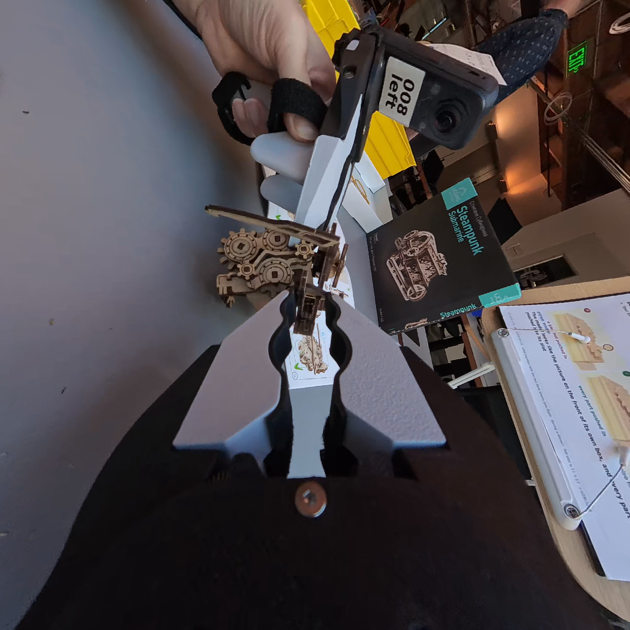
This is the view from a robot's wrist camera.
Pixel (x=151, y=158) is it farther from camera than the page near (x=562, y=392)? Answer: No
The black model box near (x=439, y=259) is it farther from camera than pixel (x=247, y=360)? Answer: Yes
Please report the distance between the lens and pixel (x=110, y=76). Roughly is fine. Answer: 17 centimeters
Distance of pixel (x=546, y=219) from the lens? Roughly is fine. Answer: 444 centimeters
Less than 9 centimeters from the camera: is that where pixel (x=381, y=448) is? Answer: Yes
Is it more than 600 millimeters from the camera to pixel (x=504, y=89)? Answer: Yes
